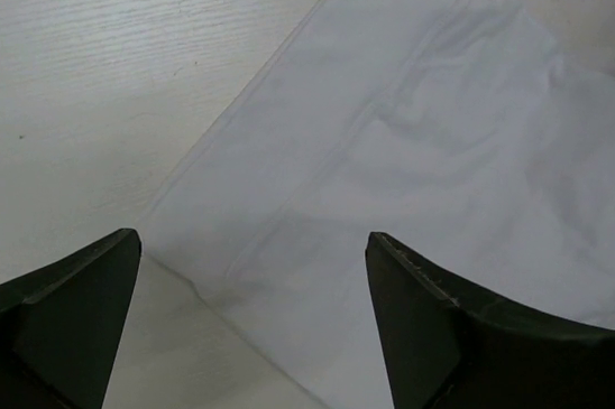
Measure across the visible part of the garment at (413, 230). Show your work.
Actual span ≈ 31.9 cm
Endpoints: (289, 374), (563, 56)
Span in the image = sqrt((563 - 289)^2 + (374 - 56)^2) = 420 px
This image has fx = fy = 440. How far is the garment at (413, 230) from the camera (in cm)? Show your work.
Distance from the camera = focal length * actual span / span in the image = 440 * 31.9 / 420 = 33.4 cm
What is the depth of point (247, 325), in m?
0.300
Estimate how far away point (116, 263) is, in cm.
13.0
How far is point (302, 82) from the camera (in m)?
0.288
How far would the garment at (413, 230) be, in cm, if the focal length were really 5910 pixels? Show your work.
Distance from the camera = focal length * actual span / span in the image = 5910 * 31.9 / 420 = 448.9 cm
